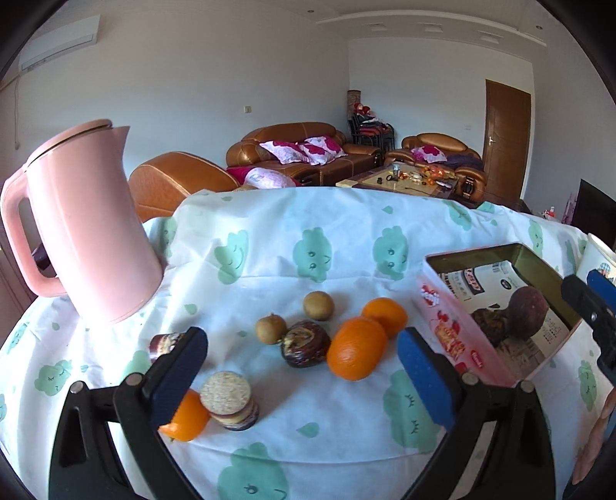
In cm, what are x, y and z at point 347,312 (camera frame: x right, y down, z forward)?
(4.3, 4.6, 21.1)

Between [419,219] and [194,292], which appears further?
[419,219]

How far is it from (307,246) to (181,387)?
21.5 cm

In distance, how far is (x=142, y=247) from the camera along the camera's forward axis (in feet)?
0.766

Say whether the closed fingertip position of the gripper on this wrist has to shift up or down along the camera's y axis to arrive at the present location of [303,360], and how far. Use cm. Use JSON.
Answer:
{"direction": "down", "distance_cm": 3.5}

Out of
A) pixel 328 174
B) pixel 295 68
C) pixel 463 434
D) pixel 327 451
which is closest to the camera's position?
pixel 463 434

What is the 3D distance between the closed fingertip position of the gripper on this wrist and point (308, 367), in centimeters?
5.7

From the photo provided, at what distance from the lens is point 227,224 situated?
27.2cm

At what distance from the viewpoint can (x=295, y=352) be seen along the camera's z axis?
15.8 cm

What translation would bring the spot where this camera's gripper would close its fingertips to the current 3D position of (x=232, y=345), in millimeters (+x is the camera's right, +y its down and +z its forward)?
(-57, 34, 53)

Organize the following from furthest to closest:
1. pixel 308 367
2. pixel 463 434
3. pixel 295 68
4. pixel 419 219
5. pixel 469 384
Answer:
pixel 295 68, pixel 419 219, pixel 308 367, pixel 469 384, pixel 463 434

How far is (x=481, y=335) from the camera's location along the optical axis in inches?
4.74

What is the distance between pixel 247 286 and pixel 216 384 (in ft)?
0.418

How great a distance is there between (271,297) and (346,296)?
0.074 meters

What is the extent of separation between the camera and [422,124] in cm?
320.6

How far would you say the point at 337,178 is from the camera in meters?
2.417

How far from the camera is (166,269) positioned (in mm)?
279

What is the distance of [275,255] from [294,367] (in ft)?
0.454

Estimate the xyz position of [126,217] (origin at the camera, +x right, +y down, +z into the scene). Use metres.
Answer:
(-0.190, -0.049, 0.202)

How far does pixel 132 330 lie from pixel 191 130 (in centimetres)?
239.7

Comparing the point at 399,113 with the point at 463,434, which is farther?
the point at 399,113

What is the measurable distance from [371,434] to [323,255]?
0.631 ft

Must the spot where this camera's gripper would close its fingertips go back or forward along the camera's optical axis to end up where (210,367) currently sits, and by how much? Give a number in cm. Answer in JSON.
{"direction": "forward", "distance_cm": 3.4}

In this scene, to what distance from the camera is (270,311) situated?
21.6cm

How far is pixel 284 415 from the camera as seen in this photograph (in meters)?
0.135

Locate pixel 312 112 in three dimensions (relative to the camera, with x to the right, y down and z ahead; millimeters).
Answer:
(182, -2335, 3114)

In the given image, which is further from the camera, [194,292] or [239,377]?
[194,292]
